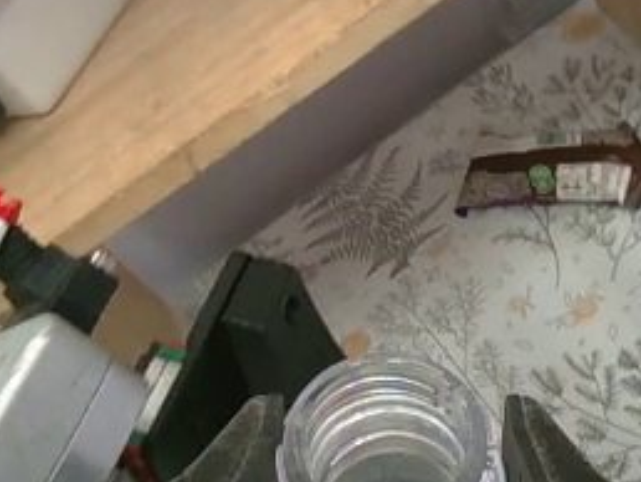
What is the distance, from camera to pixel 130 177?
42.7 centimetres

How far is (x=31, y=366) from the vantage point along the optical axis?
0.535 ft

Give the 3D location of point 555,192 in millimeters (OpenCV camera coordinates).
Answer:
(139, -28, 569)

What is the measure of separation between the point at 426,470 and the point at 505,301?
42.0cm

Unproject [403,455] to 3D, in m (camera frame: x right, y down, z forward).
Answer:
(0.013, 0.033, 0.148)

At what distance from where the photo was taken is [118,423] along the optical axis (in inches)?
6.66

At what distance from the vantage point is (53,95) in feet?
1.652

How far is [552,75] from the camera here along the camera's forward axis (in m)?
0.654

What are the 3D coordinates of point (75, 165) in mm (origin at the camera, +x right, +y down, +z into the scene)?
(-111, -34, 460)

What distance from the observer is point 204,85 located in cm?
44.1

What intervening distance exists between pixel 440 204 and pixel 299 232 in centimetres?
11.3

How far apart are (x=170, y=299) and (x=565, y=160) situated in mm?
318

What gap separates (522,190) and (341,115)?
18.8 cm

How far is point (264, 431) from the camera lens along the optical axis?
0.416 ft

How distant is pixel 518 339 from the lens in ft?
1.761

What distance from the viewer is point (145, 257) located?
74.3cm

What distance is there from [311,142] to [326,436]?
1.958ft
